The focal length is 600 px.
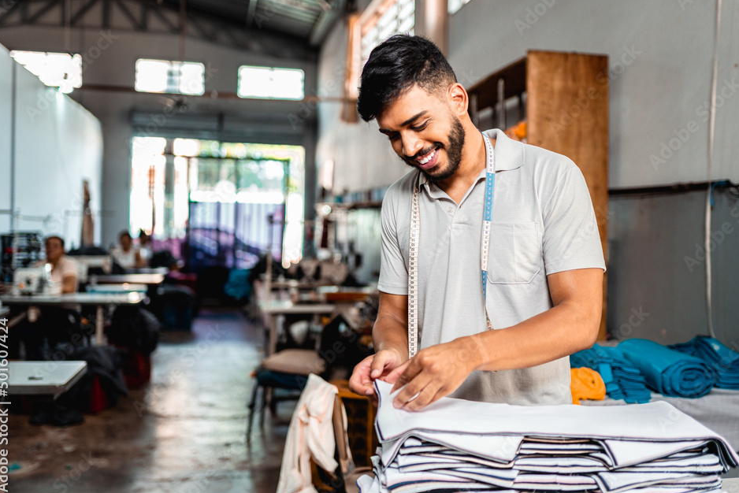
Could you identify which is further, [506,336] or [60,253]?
[60,253]

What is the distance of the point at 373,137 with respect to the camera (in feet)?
29.2

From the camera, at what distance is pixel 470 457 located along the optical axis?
85 centimetres

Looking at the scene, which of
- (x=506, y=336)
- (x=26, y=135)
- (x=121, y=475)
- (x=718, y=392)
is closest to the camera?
(x=506, y=336)

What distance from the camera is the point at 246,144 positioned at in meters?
13.6

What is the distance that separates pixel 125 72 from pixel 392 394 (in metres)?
13.4

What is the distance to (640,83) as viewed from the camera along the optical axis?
313 centimetres

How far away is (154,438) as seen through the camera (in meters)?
4.44

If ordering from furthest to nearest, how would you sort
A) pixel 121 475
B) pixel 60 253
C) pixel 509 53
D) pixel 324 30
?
1. pixel 324 30
2. pixel 60 253
3. pixel 509 53
4. pixel 121 475

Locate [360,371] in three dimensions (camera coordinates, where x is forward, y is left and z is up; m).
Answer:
(1.06, 0.02, -0.22)

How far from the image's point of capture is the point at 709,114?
267 cm

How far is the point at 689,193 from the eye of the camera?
9.21 ft

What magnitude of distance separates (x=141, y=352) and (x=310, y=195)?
852 centimetres

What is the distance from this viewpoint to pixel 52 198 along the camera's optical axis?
931 cm

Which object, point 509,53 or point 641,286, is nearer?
point 641,286

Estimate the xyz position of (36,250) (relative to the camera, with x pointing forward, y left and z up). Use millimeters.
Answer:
(7535, 4123, -43)

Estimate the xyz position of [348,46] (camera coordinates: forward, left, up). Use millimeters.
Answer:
(9971, 345, 3311)

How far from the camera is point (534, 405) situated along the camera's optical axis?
0.97 m

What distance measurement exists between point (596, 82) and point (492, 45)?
1.94 metres

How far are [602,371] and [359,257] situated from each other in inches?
232

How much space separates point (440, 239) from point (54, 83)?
13.2m

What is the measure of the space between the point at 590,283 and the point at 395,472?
1.60 ft

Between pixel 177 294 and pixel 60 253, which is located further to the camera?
pixel 177 294
